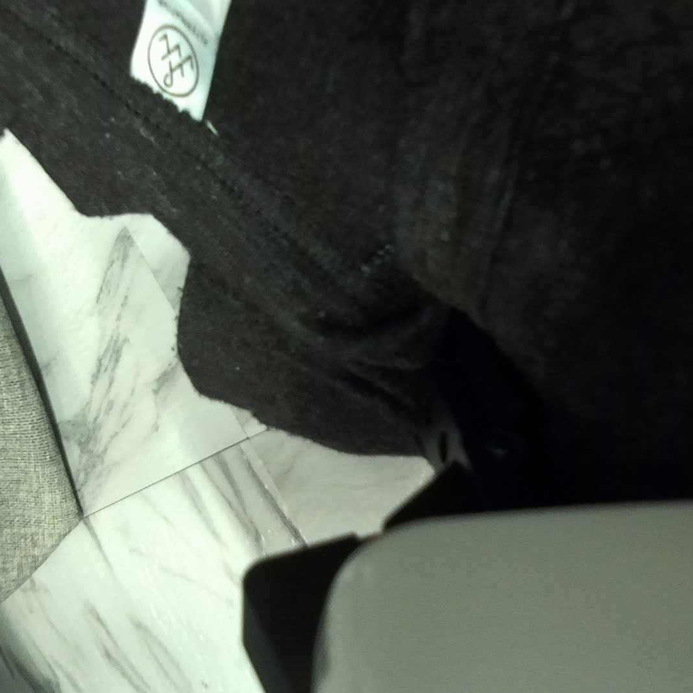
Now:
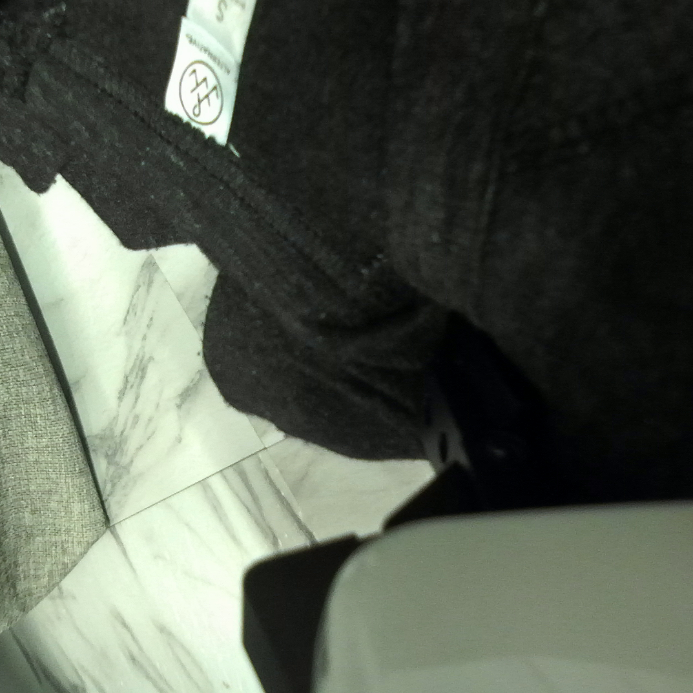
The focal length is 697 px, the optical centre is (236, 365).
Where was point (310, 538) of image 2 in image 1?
[295, 535]
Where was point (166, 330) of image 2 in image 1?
[142, 310]
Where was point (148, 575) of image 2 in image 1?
[123, 569]
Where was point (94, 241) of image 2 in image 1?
[63, 211]
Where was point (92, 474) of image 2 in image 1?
[64, 462]
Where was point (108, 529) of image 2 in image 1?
[82, 520]
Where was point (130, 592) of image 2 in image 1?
[105, 586]
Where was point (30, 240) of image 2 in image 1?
out of view
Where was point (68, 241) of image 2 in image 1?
[36, 212]
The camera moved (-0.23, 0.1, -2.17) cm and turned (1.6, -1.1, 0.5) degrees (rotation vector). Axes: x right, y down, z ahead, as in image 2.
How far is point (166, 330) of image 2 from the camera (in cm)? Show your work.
Match in image 1: (142, 310)
Lens distortion: small
Without the rotation = (142, 310) rotated by (-1.6, 1.1, -0.5) degrees = (155, 330)
Disparity in x = 155 - 166 = -11 px
Pixels from centre = 155 - 236 = -81 px
Depth = (focal length * move right - pixels from centre * move ahead) / disparity = (697 * (-0.23) - (-81) * (-2.17)) / (-11) = (-160.31 - 175.77) / (-11) = -336.08 / (-11) = 30.6 cm
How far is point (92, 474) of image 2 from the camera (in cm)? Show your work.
Match in image 1: (64, 462)
Lens distortion: small
Without the rotation = (64, 462) rotated by (-1.6, 1.1, -0.5) degrees = (78, 483)
Disparity in x = 78 - 92 = -14 px
Pixels from centre = 78 - 236 = -158 px
Depth = (focal length * move right - pixels from centre * move ahead) / disparity = (697 * (-0.23) - (-158) * (-2.17)) / (-14) = (-160.31 - 342.86) / (-14) = -503.17 / (-14) = 35.9 cm
